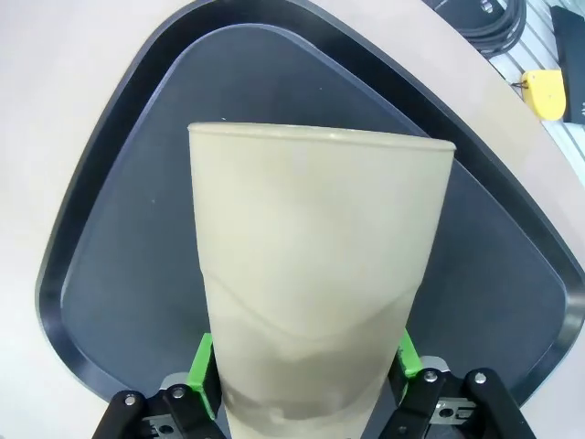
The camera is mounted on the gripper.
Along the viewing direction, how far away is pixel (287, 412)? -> 9.9 cm
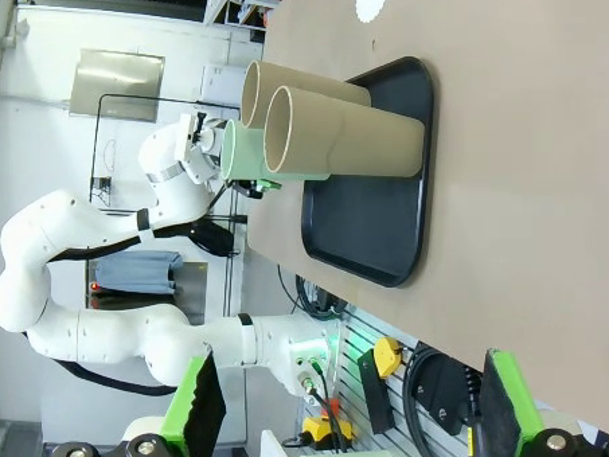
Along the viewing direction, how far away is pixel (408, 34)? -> 54.9 cm
